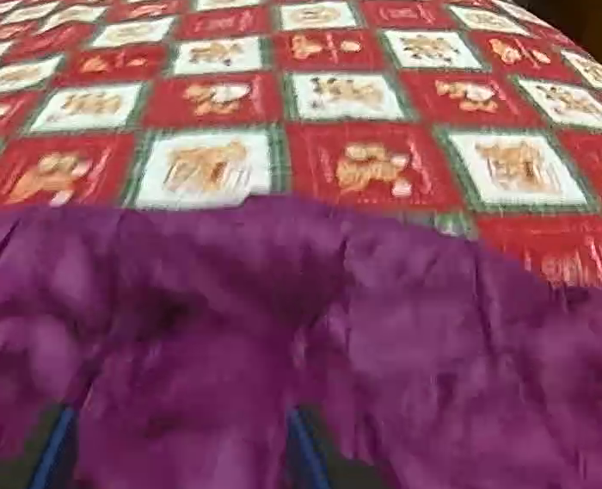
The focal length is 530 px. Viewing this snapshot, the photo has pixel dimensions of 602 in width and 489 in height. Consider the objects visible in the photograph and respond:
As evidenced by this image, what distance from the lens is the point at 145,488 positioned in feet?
0.435

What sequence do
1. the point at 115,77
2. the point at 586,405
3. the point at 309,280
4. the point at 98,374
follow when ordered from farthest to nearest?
the point at 115,77
the point at 309,280
the point at 98,374
the point at 586,405

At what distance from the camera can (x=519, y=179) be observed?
0.982ft

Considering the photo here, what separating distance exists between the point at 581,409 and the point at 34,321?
191mm

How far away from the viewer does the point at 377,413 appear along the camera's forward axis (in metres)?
0.152

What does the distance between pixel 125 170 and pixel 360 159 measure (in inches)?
5.49

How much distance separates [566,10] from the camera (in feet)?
7.264

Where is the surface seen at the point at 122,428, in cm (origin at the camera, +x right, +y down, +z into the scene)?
(-5.4, 5.8, 15.1)

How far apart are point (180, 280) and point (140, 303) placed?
0.017 meters

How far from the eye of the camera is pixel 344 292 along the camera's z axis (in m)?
0.197

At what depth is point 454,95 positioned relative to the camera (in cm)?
38.0

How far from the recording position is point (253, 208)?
0.217m

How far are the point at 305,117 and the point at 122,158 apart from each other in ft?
0.406

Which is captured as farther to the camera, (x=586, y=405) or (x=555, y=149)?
(x=555, y=149)

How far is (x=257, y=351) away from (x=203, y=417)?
0.030m

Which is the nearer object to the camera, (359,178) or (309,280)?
(309,280)

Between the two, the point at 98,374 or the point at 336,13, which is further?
the point at 336,13

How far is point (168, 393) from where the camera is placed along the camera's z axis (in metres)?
0.160

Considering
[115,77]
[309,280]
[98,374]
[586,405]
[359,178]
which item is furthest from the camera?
[115,77]

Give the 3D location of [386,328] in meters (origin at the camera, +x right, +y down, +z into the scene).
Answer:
(0.030, 0.028, 0.180)

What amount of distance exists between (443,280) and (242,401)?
9.8 cm

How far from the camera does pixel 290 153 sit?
12.34 inches

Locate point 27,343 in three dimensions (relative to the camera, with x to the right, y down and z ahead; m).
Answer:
(-0.096, 0.035, 0.166)
